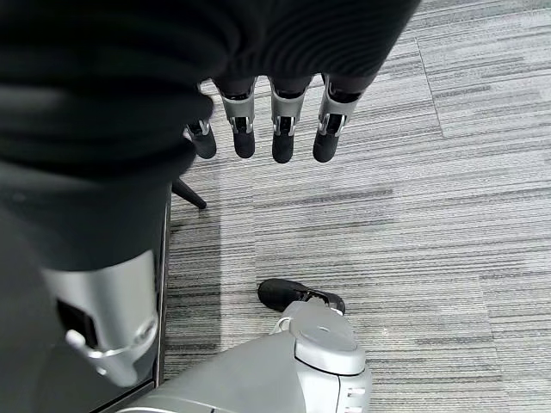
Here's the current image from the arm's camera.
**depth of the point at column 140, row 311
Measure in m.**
Looks like 0.084 m.

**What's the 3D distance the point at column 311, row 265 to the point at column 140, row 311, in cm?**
Close to 56.4 cm.

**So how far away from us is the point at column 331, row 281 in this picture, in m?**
I'd say 0.606 m.

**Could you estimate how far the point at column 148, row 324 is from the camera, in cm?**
Roughly 8.9 cm from the viewpoint.

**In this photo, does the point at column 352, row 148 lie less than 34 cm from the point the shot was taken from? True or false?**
False

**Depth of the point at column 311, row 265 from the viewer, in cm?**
That's 62.3 cm.

